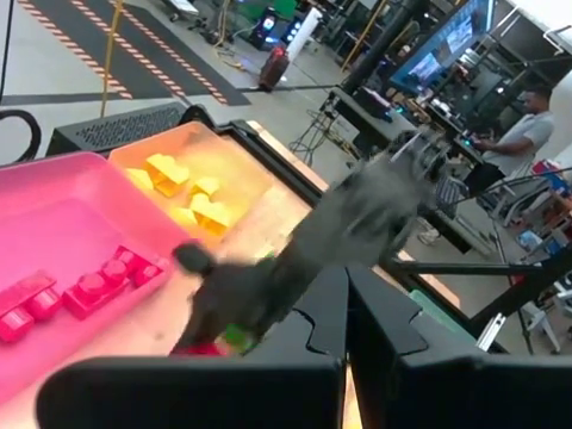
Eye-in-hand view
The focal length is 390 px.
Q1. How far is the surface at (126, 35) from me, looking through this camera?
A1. 10.5 ft

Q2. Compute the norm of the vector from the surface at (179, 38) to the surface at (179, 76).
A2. 2.9 ft

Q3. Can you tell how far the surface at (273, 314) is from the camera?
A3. 0.9 ft

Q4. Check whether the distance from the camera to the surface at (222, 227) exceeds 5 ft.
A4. nope

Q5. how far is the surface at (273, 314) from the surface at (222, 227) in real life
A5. 1.1 ft

